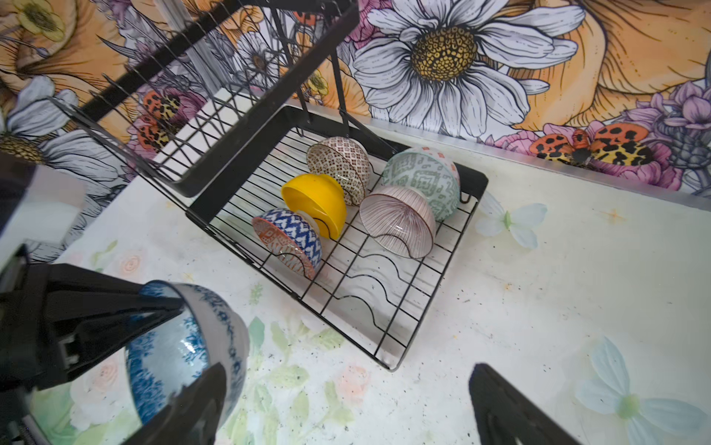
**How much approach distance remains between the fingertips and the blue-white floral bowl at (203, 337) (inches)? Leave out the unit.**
2.0

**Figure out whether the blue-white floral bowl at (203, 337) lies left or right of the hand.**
left

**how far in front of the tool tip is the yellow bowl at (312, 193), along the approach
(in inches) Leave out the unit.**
10.4

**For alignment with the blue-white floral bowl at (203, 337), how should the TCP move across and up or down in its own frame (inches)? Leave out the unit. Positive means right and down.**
[-3.5, 1.4]

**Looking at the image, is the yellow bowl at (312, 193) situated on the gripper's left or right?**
left

